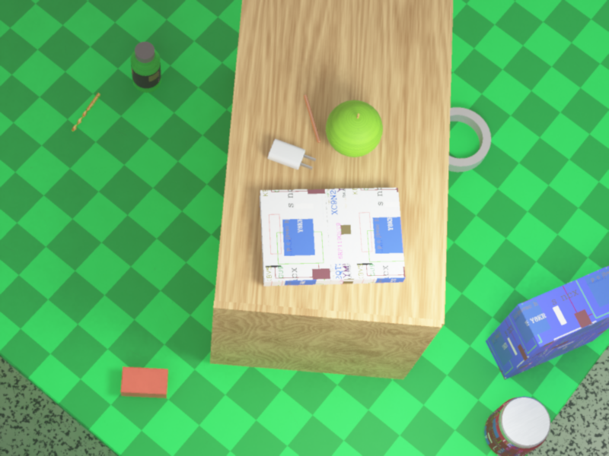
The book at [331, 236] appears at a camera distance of 5.2 feet.
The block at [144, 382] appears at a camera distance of 5.9 feet.
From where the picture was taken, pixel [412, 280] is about 5.3 feet away.
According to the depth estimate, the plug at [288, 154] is 5.4 feet from the camera.
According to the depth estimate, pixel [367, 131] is 5.3 feet from the camera.
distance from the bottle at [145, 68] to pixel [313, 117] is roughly 1.2 feet
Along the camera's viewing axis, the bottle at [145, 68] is 6.3 feet out.
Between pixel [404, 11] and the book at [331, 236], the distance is 1.2 feet.
